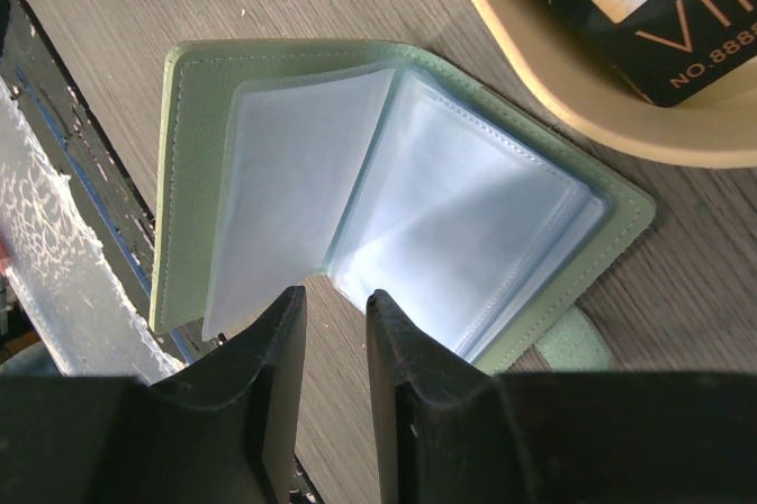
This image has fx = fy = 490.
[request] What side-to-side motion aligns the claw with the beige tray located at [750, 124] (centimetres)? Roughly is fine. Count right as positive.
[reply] 7
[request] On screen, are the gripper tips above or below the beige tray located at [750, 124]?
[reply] Below.
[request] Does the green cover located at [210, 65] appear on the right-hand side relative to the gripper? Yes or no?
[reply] No.
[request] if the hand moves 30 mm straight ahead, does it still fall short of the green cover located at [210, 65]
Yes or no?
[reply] No.
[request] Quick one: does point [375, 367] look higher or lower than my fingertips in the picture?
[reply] Lower.
